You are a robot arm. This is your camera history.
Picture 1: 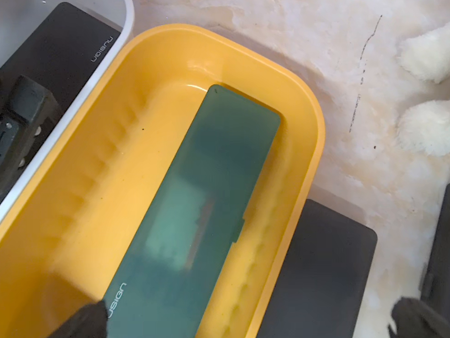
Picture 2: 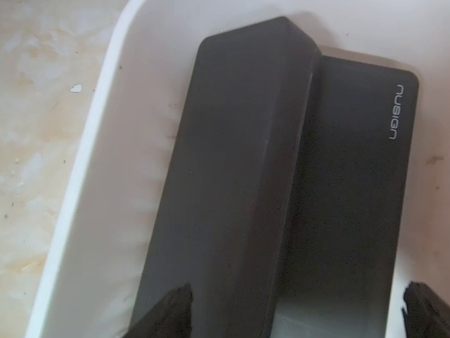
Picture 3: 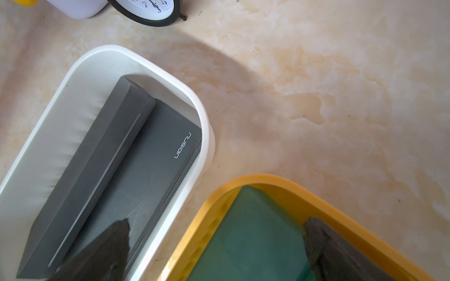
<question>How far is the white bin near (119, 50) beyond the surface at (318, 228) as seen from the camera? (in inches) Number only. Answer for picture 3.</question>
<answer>2.8</answer>
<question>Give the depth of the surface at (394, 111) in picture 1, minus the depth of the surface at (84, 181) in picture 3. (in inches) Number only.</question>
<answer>5.4</answer>
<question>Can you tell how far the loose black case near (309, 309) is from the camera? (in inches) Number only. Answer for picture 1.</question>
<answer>9.0</answer>
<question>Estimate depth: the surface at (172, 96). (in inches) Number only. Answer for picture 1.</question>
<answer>11.4</answer>
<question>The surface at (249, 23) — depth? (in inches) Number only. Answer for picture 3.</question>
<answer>8.3</answer>
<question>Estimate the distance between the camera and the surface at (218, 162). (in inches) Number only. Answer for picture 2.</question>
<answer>5.0</answer>
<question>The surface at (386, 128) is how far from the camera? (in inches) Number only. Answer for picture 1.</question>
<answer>11.8</answer>
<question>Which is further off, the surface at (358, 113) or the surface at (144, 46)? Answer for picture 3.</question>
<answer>surface at (144, 46)</answer>
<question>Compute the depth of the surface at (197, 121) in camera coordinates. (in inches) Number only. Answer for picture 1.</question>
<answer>10.2</answer>
